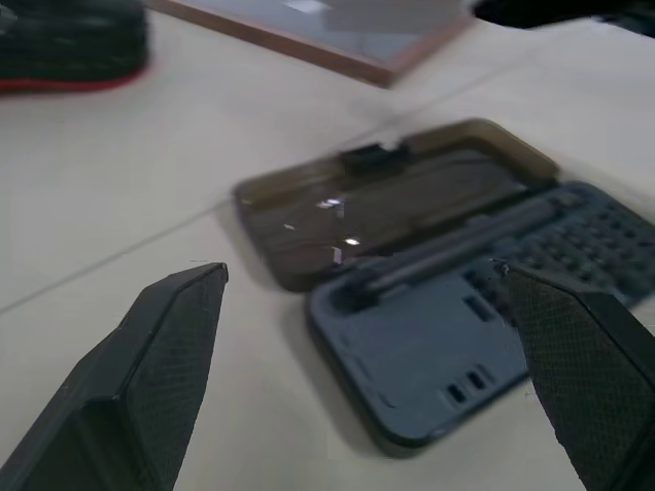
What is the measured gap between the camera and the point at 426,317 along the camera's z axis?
0.591 feet

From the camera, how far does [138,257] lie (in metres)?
0.205

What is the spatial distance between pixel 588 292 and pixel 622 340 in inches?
0.51

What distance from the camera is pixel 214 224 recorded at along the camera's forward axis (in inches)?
8.82

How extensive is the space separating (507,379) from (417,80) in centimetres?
30.0

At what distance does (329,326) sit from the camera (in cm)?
17.3

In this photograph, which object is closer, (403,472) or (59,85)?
(403,472)

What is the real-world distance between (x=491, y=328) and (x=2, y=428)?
0.628 feet

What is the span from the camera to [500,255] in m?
0.206

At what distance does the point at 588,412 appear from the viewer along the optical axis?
6.9 centimetres

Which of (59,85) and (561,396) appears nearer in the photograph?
(561,396)

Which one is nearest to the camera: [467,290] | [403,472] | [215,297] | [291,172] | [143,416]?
[143,416]

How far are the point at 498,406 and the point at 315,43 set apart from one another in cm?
35.2

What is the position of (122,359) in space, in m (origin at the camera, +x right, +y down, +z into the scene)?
(-0.031, 0.017, 0.061)

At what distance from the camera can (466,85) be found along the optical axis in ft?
1.229

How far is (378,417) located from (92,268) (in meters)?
0.152

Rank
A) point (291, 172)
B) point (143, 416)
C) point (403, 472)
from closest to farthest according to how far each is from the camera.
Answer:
point (143, 416) < point (403, 472) < point (291, 172)

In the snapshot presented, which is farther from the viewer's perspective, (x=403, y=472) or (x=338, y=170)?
(x=338, y=170)

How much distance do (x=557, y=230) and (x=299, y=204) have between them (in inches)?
5.70

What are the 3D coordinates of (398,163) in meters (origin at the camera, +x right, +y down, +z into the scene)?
(0.048, -0.056, 0.275)

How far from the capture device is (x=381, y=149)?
27.8 cm

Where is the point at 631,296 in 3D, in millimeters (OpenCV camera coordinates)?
(146, 25, 192)

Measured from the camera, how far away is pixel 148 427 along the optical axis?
0.202 ft
